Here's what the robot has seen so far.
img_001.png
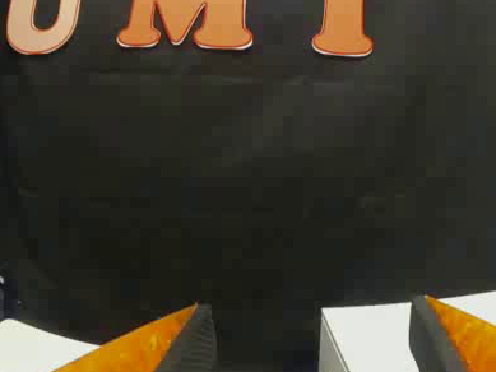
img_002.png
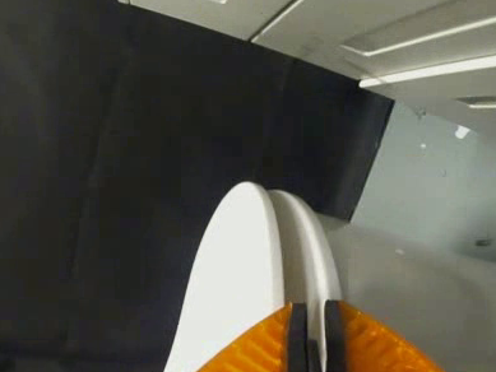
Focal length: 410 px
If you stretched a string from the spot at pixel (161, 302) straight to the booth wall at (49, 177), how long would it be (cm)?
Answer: 54.4cm.
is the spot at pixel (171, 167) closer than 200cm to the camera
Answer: Yes.
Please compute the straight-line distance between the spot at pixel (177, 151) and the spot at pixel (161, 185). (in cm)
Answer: 11.2cm.
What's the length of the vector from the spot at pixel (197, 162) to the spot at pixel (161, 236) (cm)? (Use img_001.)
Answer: 28.3cm.
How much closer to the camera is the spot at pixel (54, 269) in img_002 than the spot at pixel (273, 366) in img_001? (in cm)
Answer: 22.2cm.
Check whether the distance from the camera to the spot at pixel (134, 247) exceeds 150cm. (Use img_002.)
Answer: No.
